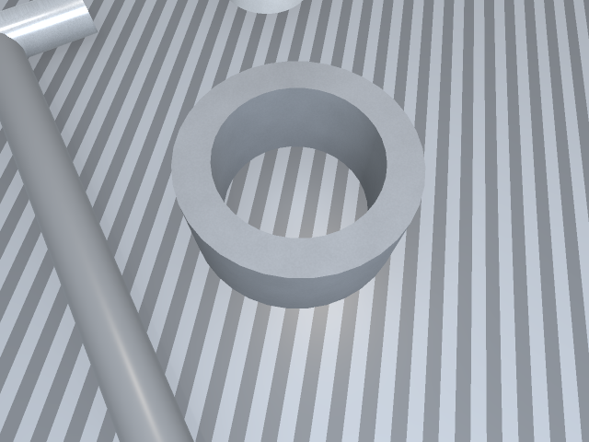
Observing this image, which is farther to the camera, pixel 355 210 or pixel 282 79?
pixel 355 210

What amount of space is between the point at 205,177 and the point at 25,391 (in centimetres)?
12.3

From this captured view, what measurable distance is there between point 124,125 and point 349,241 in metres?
0.156

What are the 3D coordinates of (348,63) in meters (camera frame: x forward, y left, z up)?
(0.279, -0.034, 0.099)

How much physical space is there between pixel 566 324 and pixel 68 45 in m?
0.322

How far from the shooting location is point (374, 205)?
0.183 meters

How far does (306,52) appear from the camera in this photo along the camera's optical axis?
0.282 metres

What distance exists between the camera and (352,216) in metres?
0.234

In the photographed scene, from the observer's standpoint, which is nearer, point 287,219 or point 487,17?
point 287,219

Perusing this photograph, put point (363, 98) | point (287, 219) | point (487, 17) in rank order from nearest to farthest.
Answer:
point (363, 98) → point (287, 219) → point (487, 17)

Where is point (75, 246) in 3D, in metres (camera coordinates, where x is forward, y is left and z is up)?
(0.197, 0.097, -0.011)

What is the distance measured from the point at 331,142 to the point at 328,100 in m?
0.031

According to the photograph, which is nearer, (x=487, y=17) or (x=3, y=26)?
(x=3, y=26)

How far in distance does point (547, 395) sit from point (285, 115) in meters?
0.178

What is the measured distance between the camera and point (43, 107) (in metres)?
0.236

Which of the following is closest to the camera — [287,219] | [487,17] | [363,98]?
[363,98]

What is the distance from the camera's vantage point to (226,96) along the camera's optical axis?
205 mm

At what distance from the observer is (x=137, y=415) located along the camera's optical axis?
169 mm

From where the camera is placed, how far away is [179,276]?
21.9cm

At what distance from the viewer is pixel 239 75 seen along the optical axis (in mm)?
210

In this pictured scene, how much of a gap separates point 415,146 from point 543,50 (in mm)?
161

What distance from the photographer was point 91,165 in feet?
0.800

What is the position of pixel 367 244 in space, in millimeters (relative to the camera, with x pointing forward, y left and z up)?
(176, -29, -9)
